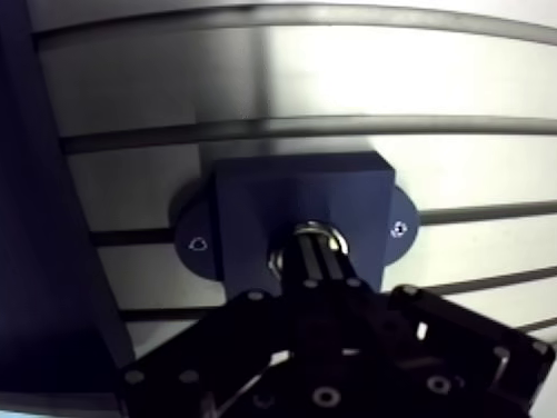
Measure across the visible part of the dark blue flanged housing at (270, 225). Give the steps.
Real size ≈ 11.6 cm
Opposite edges: (176, 232), (418, 216)
Apparent size = √((418 - 176)² + (232 - 216)²) = 243 px
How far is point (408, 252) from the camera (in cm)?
21.5
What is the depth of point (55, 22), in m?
0.158
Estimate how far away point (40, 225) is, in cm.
19.5
